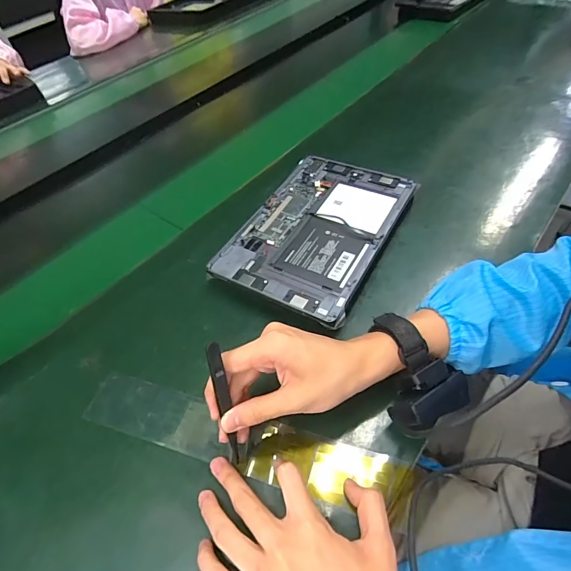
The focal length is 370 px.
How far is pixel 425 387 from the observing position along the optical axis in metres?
0.30

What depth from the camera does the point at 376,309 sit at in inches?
16.19

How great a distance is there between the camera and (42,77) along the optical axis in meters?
1.10

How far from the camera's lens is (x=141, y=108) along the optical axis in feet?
4.33

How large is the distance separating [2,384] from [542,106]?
0.87 m

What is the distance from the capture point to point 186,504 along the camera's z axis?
306 mm

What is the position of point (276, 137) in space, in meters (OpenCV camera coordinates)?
(-0.020, -0.345, 0.863)

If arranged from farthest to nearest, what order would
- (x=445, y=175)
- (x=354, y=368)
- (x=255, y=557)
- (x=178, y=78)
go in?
(x=178, y=78) → (x=445, y=175) → (x=354, y=368) → (x=255, y=557)

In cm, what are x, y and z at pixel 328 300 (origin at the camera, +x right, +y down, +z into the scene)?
(4.6, 1.5, 39.3)

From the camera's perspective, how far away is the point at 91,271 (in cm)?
61.7

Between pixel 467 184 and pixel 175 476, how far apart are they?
1.692 feet

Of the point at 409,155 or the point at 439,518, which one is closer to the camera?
the point at 439,518

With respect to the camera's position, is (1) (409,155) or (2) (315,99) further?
(2) (315,99)

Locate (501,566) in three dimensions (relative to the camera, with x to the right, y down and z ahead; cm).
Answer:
(21.0, 27.2, 35.6)

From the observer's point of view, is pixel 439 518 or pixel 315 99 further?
pixel 315 99

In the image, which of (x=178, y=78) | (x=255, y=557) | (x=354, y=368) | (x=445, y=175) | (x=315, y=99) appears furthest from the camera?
(x=178, y=78)

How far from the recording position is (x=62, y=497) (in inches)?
12.75

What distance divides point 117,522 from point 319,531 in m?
0.17

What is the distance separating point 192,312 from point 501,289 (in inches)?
12.51

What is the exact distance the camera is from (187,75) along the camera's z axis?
1.20 m

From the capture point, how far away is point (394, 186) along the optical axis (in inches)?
19.76

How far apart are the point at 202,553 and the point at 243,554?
3.7 centimetres

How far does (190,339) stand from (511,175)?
503mm
